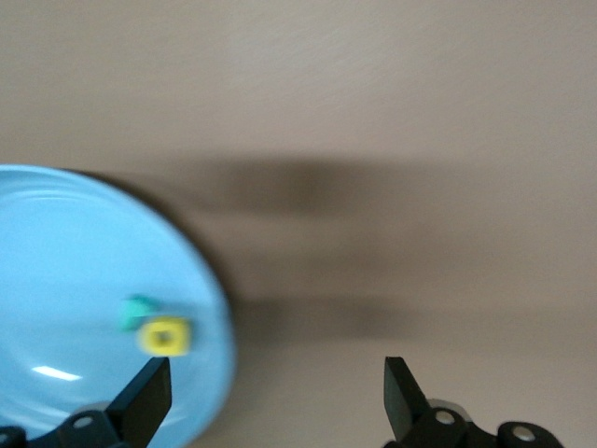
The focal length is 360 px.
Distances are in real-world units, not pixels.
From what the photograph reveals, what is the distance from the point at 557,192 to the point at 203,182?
19.6 centimetres

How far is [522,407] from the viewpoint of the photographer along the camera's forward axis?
243 millimetres

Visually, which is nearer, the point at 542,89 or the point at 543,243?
the point at 542,89

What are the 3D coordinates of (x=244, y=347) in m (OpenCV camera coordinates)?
(-0.036, 0.077, 0.232)

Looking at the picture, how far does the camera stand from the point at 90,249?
0.208m

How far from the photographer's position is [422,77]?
182 mm

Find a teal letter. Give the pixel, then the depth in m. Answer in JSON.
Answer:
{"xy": [138, 309], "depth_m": 0.216}

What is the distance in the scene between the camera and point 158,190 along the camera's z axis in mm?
201

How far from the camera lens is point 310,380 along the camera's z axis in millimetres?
238

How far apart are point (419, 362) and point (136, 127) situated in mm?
220

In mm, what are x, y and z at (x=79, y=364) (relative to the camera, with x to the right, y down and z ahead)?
(-143, 88, 231)

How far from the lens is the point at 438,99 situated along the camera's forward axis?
18.5 centimetres

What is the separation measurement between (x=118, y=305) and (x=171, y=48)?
0.493 feet

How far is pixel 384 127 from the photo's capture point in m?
0.190

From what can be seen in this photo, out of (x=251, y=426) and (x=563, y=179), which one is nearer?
(x=563, y=179)

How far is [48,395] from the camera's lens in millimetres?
236

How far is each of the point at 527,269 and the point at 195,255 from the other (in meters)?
0.197

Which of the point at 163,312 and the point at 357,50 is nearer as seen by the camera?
the point at 357,50
